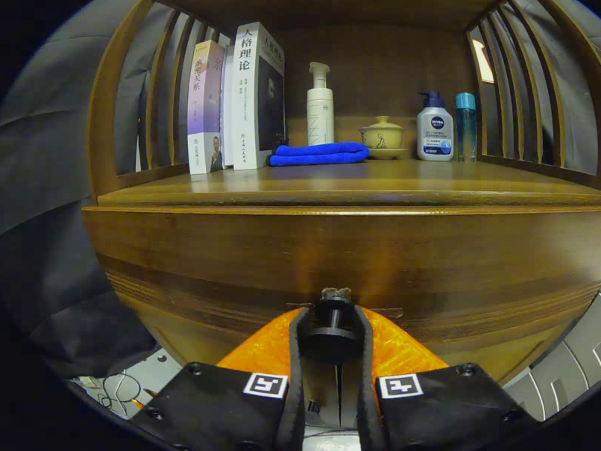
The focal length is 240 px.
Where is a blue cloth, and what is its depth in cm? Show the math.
Location: (343, 146)
Opposite edges: (275, 151), (365, 147)
Apparent span = sqrt((365 - 275)^2 + (151 - 147)^2) = 90 px
Real span: about 12.6 cm
Distance from the camera = focal length * real span / apparent span = 240 * 12.6 / 90 = 33.6 cm
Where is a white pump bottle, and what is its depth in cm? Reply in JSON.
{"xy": [320, 113], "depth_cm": 35.4}
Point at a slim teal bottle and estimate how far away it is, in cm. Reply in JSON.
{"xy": [466, 125], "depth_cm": 35.0}
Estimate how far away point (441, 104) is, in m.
0.34
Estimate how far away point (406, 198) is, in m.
0.14
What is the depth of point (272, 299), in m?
0.16
